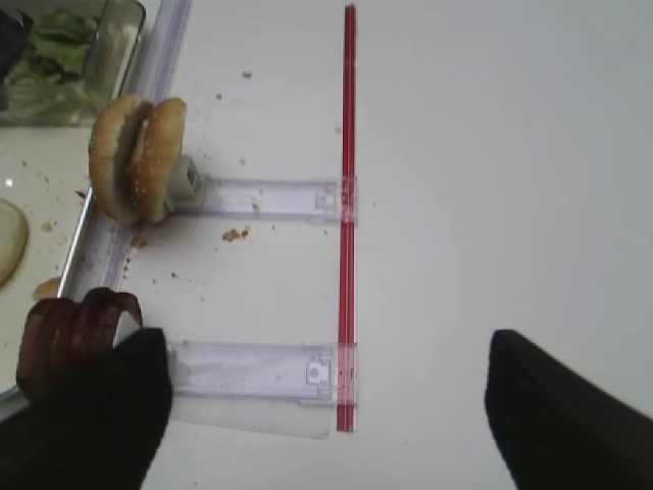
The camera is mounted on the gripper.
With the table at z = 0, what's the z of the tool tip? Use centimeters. I'd estimate 20.2 cm.
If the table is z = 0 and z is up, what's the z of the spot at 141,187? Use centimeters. Its height is 6.4 cm.
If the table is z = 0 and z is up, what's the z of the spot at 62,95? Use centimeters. Its height is 2.5 cm.
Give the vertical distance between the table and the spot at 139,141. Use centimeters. Its height is 7.0 cm.
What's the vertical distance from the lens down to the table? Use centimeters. It's 32.2 cm up.
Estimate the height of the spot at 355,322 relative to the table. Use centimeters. Its height is 0.0 cm.
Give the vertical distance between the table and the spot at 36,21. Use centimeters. It's 3.0 cm up.
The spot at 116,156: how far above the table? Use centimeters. Its height is 7.7 cm.
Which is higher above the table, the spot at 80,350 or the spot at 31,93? The spot at 80,350 is higher.
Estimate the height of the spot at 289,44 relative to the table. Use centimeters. It's 0.0 cm up.
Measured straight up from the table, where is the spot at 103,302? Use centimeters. Its height is 5.3 cm.
